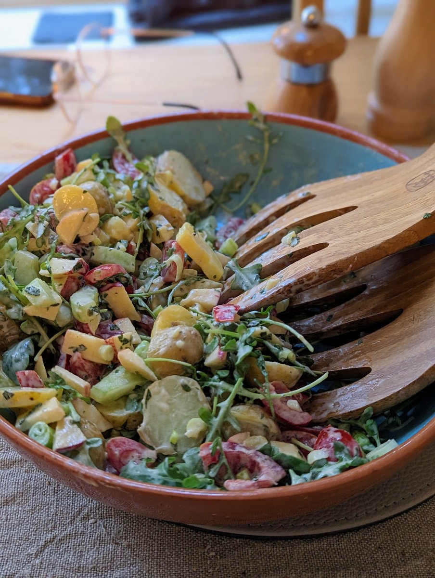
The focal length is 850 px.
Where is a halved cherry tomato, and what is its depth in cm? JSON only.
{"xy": [242, 462], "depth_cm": 39.5}
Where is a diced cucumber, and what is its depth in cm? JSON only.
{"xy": [115, 385], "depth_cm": 42.2}
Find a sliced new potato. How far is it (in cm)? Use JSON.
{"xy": [172, 414], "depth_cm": 41.1}
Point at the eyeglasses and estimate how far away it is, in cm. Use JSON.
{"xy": [100, 66], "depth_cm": 72.0}
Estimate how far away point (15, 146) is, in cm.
61.8
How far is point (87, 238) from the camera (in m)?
0.468
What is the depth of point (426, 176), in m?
0.452
